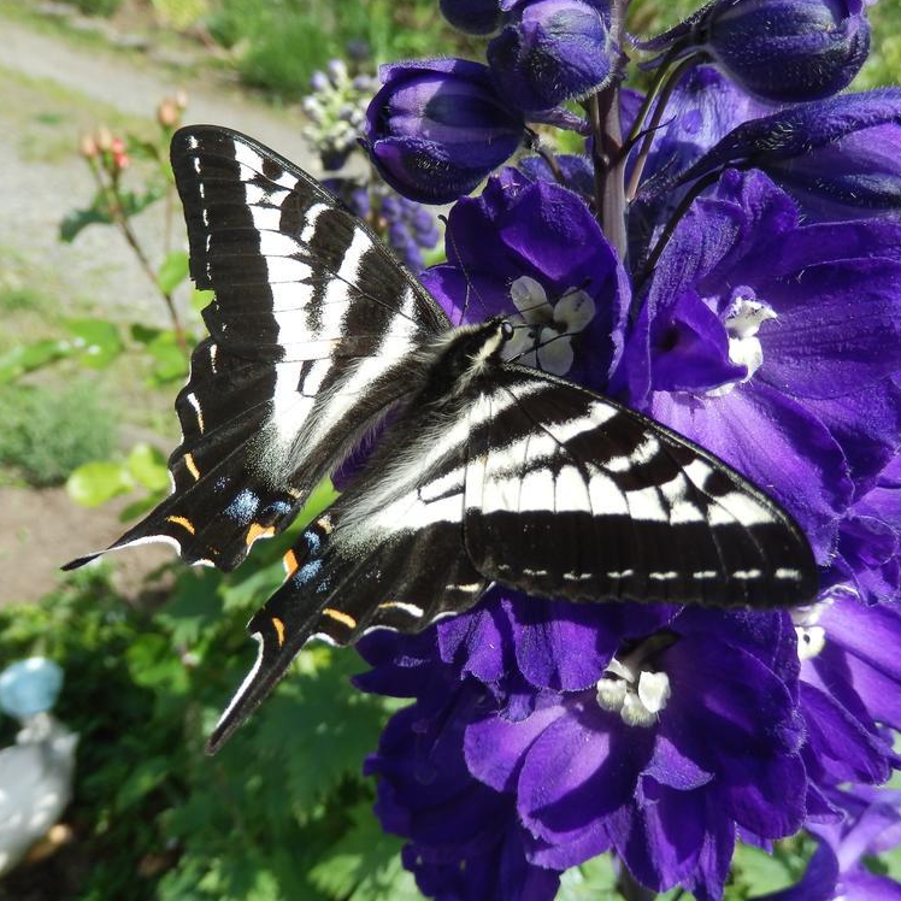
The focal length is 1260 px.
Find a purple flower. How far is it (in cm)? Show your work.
Location: (777, 339)
Opposite edges: (763, 176), (822, 560)
Size in the image = √((822 − 763)² + (560 − 176)²) = 389 px
Real size ≈ 4.5 cm
Distance from the camera = focal length × real size ÷ size in the image = 1260 × 4.5 ÷ 389 = 14.6 cm
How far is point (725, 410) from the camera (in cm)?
15.2
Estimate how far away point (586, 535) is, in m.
0.146
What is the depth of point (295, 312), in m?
0.185
